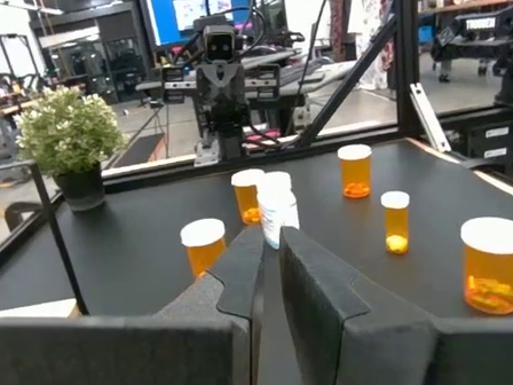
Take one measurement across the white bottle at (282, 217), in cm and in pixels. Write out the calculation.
Physical size ≈ 4.2 cm
Endpoints: (262, 220), (297, 215)
Size in pixels = √((297 - 262)² + (220 - 215)²) = 35 px
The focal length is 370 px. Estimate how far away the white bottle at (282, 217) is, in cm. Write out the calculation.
Depth = focal length × physical size / size in pixels = 370 × 4.2 / 35 = 44.4 cm
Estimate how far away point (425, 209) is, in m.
0.471
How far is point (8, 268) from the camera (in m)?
0.528
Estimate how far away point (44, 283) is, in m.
0.473
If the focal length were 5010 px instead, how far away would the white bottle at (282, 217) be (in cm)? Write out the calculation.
Depth = focal length × physical size / size in pixels = 5010 × 4.2 / 35 = 601.2 cm
